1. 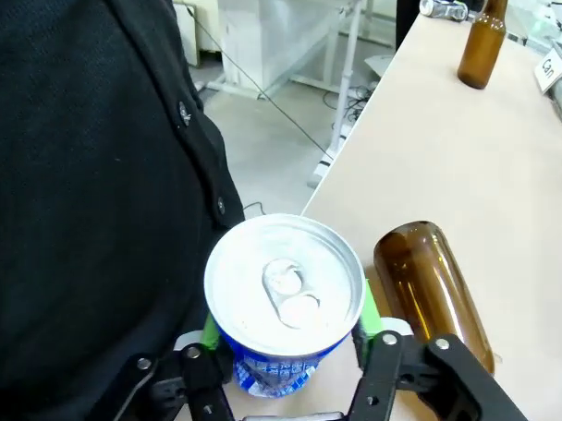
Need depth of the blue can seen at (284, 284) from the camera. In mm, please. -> 104 mm
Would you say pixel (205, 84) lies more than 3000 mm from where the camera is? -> no
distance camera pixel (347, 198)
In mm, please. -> 295 mm
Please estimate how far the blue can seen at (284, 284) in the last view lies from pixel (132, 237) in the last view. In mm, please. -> 113 mm
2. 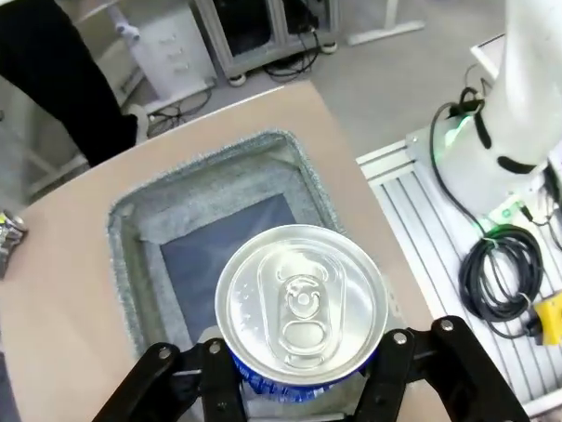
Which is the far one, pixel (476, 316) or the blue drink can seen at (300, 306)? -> pixel (476, 316)
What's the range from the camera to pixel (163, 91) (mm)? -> 1512 mm
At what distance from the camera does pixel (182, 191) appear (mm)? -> 376 mm
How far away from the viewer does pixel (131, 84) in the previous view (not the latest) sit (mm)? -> 157 mm
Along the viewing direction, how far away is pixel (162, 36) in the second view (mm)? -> 1234 mm
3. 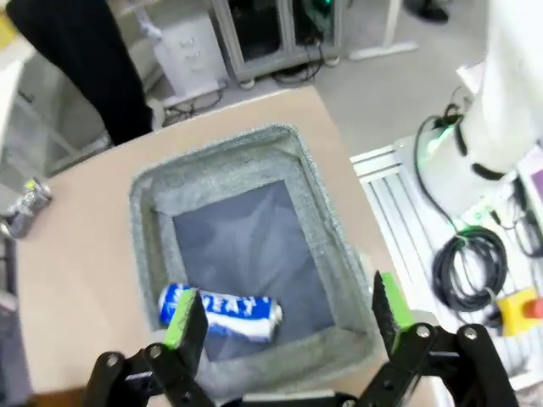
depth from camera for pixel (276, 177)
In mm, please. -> 411 mm
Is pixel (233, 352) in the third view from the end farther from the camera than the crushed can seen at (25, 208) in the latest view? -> no
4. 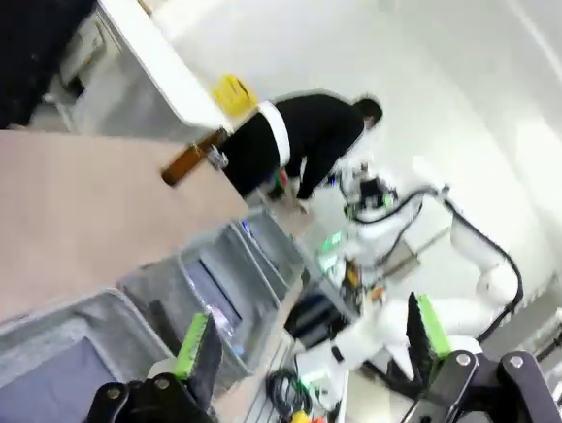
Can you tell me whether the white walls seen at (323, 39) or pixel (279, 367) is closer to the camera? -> pixel (279, 367)
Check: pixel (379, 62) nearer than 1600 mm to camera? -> no
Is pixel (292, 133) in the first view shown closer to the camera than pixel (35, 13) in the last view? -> no
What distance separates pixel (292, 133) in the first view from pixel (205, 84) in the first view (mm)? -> 735 mm
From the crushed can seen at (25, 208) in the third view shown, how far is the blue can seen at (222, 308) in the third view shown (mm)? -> 400 mm
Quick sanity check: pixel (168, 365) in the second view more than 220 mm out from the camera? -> no
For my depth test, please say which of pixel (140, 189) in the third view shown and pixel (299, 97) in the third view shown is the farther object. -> pixel (299, 97) in the third view shown
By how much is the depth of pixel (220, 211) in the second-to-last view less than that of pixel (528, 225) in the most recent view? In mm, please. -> 2524 mm
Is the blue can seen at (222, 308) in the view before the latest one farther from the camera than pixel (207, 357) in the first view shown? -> yes
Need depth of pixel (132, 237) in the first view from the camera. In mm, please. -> 177 mm
